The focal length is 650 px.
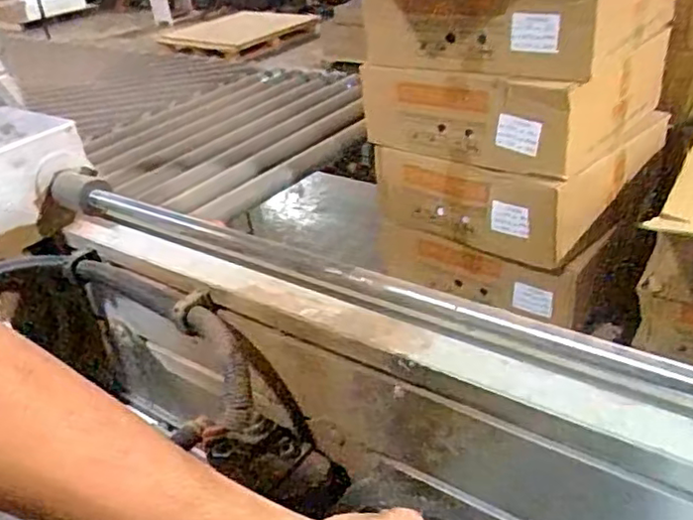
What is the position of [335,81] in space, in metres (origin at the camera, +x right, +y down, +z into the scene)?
(-0.030, -0.498, 1.806)

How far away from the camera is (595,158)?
45.79 inches

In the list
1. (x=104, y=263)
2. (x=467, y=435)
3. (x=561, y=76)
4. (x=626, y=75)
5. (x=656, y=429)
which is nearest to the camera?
(x=656, y=429)

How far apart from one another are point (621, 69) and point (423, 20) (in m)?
0.36

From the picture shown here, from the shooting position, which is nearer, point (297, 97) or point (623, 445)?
point (623, 445)

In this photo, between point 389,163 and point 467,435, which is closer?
point 467,435

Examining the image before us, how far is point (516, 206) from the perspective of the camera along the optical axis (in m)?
1.18

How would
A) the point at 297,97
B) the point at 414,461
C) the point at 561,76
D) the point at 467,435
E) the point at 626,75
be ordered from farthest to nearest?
the point at 297,97 > the point at 626,75 > the point at 561,76 > the point at 414,461 > the point at 467,435

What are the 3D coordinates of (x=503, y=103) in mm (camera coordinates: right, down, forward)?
(273, -272, 1125)

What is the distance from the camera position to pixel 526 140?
1.12 meters

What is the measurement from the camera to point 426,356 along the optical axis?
0.46 meters

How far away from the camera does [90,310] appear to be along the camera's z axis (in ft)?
2.44

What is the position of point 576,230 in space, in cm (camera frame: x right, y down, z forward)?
(41.4, -5.3, 116.3)

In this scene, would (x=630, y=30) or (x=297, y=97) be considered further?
(x=297, y=97)

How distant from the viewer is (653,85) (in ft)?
4.12

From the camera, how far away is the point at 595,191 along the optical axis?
120.1 centimetres

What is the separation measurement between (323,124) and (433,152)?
1.169 feet

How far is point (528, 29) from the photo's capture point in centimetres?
101.0

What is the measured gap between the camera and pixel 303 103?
176.7 centimetres

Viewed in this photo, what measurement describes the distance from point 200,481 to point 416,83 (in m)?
1.04

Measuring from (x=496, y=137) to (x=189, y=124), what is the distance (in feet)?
3.33

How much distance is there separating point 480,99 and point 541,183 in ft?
0.61

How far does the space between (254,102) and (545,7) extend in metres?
1.12
